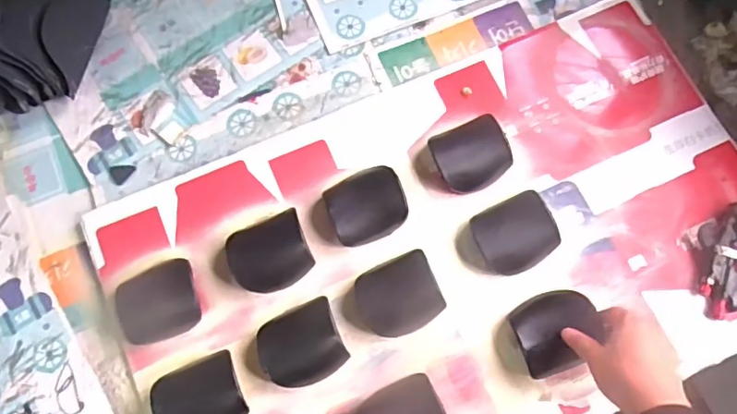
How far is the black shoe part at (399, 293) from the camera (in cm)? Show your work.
Endpoints: (359, 318), (437, 282)
True size ≈ 9.7 cm
Size in the image = √((437 - 359)² + (318 - 282)²) = 86 px
Focal length ≈ 550 px
Distance from the camera = focal length · true size / size in the image = 550 · 9.7 / 86 = 62.0 cm
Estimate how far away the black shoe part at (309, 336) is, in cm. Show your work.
Endpoints: (261, 367), (338, 330)
True size ≈ 9.4 cm
Size in the image = √((338 - 261)² + (367 - 330)²) = 85 px
Distance from the camera = focal length · true size / size in the image = 550 · 9.4 / 85 = 60.8 cm
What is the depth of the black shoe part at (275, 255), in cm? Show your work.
Endpoints: (230, 272), (305, 239)
True size ≈ 9.5 cm
Size in the image = √((305 - 230)² + (272 - 239)²) = 82 px
Distance from the camera = focal length · true size / size in the image = 550 · 9.5 / 82 = 63.7 cm
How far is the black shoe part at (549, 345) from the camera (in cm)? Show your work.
Endpoints: (519, 346), (600, 314)
True size ≈ 9.8 cm
Size in the image = √((600 - 519)² + (346 - 314)²) = 87 px
Distance from the camera = focal length · true size / size in the image = 550 · 9.8 / 87 = 62.0 cm
